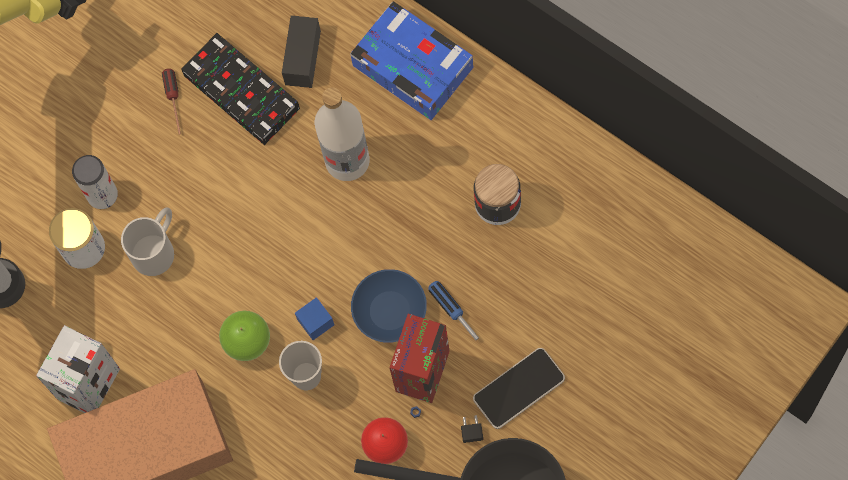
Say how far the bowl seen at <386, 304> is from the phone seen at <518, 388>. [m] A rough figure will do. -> 0.3 meters
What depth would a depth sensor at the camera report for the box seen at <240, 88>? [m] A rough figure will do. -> 3.8 meters
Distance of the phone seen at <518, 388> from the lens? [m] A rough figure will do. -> 3.6 meters
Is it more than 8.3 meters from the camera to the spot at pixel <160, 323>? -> No
